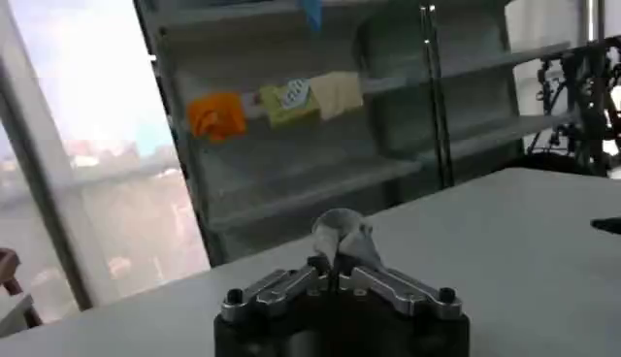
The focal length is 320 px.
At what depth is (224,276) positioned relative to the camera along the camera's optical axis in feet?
1.898

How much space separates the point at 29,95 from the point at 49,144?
0.221m

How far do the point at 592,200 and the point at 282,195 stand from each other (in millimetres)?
945

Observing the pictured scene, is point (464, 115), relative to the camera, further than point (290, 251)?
Yes

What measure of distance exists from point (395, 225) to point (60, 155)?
160.2 centimetres

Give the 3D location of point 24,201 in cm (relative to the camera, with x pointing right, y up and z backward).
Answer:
(-134.5, -8.8, -148.9)

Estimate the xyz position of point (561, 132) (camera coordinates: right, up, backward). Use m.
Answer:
(1.634, 0.328, -2.077)

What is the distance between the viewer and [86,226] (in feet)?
5.115

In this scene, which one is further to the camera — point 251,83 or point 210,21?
point 251,83

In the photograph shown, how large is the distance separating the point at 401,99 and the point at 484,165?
746 millimetres

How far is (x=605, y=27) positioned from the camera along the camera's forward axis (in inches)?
80.14

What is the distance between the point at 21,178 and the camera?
1471 mm

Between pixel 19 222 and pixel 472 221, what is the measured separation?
75.06 inches

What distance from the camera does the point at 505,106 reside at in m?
1.982

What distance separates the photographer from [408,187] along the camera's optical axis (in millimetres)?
1721

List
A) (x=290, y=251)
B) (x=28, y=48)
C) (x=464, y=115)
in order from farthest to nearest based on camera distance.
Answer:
(x=464, y=115) → (x=28, y=48) → (x=290, y=251)

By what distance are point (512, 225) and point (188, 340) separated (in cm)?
53.8

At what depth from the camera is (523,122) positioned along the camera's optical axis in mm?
1735

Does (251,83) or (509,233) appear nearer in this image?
(509,233)

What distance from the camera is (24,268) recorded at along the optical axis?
153.2cm

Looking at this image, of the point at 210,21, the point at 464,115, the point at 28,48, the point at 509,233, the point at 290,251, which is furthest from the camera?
the point at 464,115

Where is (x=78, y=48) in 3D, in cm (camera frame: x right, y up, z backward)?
(-105.5, 60.7, -143.3)

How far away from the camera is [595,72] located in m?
1.849
